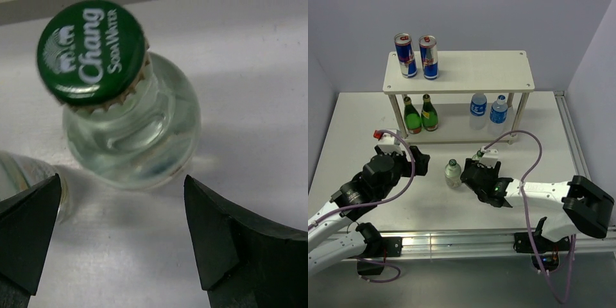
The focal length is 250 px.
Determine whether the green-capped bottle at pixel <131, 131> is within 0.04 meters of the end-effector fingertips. No.
